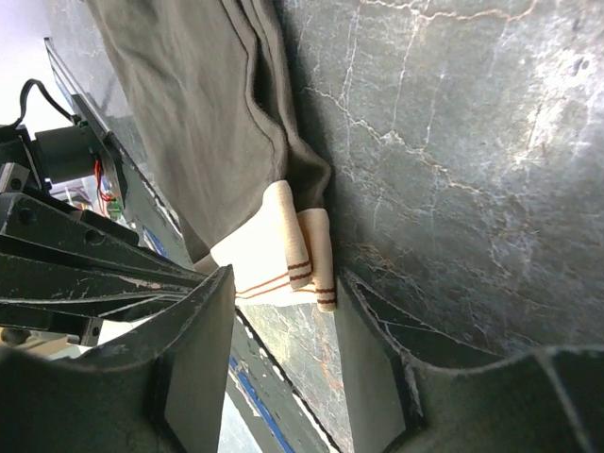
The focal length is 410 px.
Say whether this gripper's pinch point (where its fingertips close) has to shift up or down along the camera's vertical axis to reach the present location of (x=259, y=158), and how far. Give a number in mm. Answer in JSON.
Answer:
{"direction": "up", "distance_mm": 43}

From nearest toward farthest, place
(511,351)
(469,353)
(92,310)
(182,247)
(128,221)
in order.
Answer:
(469,353) → (511,351) → (92,310) → (182,247) → (128,221)

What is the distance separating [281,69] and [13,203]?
14.3 centimetres

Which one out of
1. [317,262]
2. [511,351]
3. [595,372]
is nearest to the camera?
[595,372]

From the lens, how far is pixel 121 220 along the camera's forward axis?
516mm

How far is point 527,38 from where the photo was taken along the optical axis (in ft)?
0.254

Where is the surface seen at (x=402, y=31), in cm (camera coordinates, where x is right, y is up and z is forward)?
(2.4, 4.7, 9.9)

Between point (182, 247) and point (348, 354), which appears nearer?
point (348, 354)

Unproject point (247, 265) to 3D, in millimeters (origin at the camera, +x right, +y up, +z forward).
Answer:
(-24, -17, 178)

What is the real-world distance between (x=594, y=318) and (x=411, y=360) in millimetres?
44

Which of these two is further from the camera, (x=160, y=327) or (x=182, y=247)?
(x=182, y=247)

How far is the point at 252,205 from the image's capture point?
16.8cm

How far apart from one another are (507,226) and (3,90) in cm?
80.5

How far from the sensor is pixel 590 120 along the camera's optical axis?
0.073 meters

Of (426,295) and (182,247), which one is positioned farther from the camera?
(182,247)

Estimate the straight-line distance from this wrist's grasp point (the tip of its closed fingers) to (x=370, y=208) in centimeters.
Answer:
4.2

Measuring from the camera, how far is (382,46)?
10.5 centimetres

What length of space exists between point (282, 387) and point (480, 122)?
0.650ft

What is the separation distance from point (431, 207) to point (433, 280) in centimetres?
2.2

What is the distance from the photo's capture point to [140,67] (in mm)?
214

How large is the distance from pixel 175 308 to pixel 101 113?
1.380 ft

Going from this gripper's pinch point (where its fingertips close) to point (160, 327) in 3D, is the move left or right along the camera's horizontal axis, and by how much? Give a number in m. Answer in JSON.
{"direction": "left", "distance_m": 0.025}

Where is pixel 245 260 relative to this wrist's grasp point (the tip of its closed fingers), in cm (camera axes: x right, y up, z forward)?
(-1.9, 0.2, 3.1)

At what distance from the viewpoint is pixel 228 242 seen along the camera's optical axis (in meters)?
0.194

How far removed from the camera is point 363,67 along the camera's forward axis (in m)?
0.112

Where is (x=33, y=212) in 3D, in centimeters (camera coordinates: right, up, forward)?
(-13.0, 0.7, 19.2)

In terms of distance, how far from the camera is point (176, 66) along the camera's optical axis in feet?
0.619
